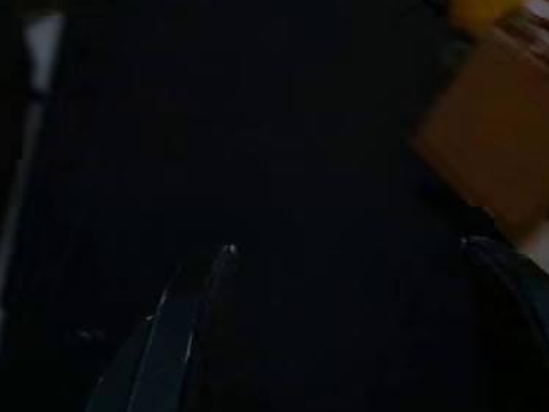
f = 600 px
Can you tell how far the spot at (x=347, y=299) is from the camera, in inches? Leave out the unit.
36.0

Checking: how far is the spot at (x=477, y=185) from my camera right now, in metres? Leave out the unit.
0.936

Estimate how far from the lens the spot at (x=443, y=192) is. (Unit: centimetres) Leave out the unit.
105.1

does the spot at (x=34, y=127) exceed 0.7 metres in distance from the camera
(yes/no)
Yes.

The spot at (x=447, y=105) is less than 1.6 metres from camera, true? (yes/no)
Yes.

